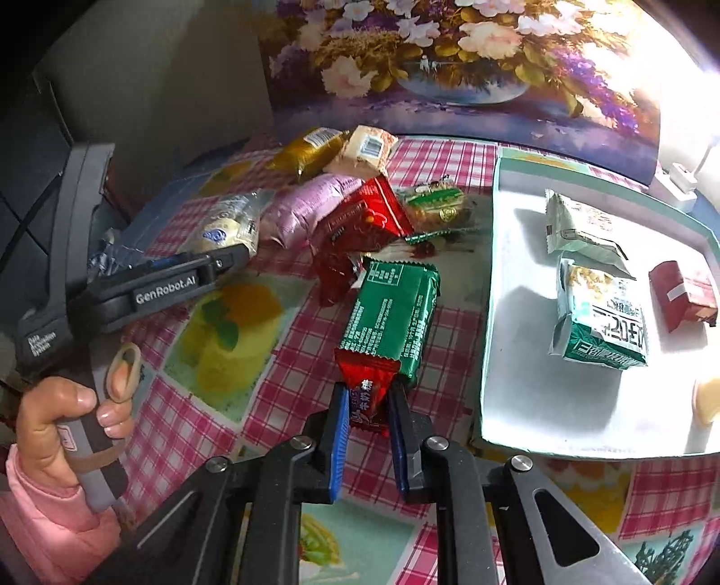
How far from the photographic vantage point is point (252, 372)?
17.9 centimetres

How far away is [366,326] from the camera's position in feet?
0.48

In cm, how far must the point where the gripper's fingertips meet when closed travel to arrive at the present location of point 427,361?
4.6

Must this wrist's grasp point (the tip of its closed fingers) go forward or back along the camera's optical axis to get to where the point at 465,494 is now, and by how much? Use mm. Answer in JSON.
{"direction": "back", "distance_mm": 74}

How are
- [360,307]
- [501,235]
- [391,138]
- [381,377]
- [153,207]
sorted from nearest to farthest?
1. [381,377]
2. [360,307]
3. [501,235]
4. [391,138]
5. [153,207]

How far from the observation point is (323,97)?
1.047 feet

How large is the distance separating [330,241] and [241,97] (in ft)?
1.96

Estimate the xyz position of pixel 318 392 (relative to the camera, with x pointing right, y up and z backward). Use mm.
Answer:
(-28, -46, -161)

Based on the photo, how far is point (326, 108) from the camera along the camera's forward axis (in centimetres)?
33.2

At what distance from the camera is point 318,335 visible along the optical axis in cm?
18.3

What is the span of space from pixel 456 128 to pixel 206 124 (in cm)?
66.3

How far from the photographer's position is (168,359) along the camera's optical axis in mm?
208

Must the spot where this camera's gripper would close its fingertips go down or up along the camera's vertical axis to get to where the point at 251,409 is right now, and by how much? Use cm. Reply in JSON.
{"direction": "down", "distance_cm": 2.5}

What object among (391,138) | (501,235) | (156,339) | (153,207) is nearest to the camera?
(501,235)

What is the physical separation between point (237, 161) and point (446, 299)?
495 mm

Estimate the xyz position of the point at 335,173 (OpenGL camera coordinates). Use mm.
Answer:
(-27, 134, -234)

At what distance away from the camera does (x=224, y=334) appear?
0.20m

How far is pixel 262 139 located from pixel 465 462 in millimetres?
645

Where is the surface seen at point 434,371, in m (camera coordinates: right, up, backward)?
(0.040, -0.031, -0.151)

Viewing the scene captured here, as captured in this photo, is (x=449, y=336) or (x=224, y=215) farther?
(x=224, y=215)

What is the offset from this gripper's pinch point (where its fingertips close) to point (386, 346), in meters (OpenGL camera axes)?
(0.010, 0.021, -0.008)

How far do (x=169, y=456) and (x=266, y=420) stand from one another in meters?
0.10

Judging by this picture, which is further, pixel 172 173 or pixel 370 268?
pixel 172 173

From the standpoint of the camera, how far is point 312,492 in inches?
2.52

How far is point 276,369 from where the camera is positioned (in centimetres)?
17.6

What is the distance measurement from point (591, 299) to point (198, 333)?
29.1 cm

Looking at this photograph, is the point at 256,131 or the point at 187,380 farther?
the point at 256,131
